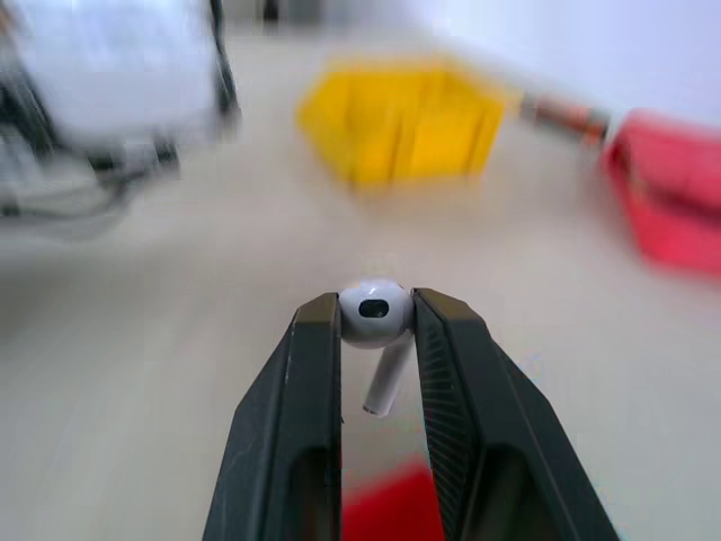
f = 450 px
The scene depth at point (x=151, y=25) is 12.8 centimetres.
From the lens, point (x=513, y=373) is about 6.9 centimetres away.
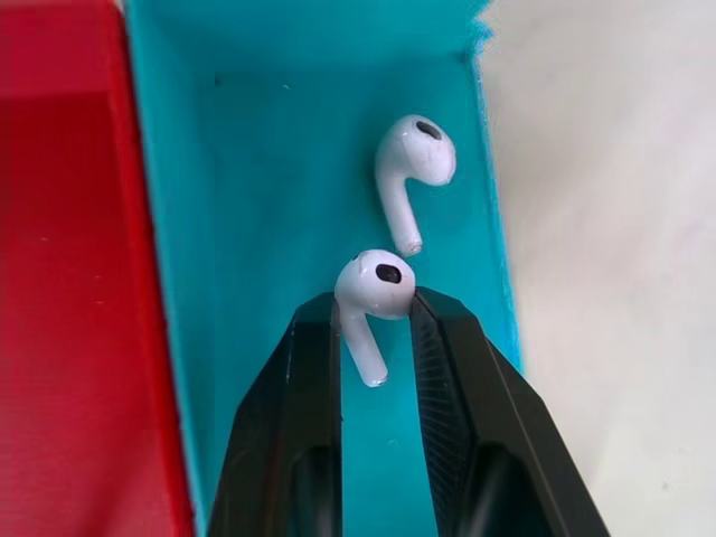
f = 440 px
The scene depth at point (x=661, y=266) is 14.7 centimetres.
From the lens, point (x=666, y=276) is about 14.7 centimetres away.
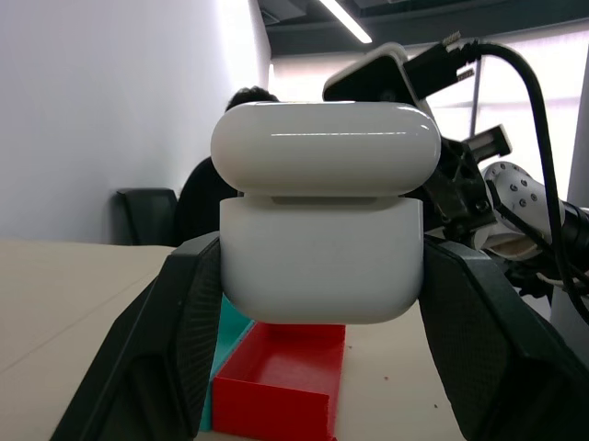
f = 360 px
The scene depth at point (x=134, y=313) is 6.6 centimetres.
From the lens, point (x=150, y=287) is about 7.1 centimetres away.
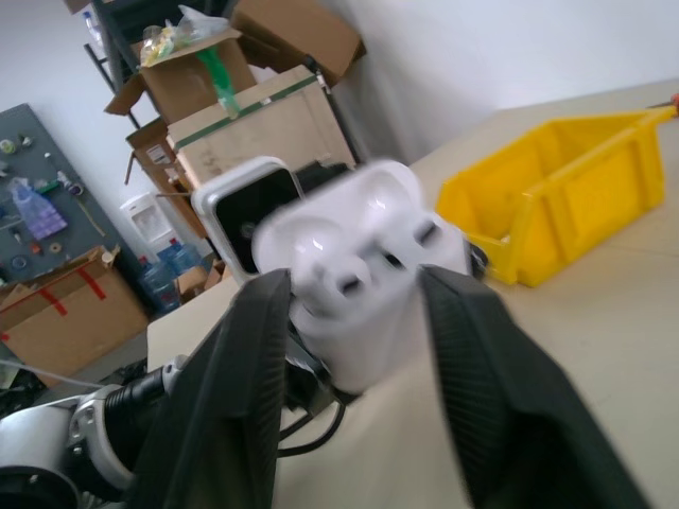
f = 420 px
The scene depth at point (x=295, y=108) is 101.6 centimetres.
From the lens, point (x=318, y=335) is about 10.7 centimetres away.
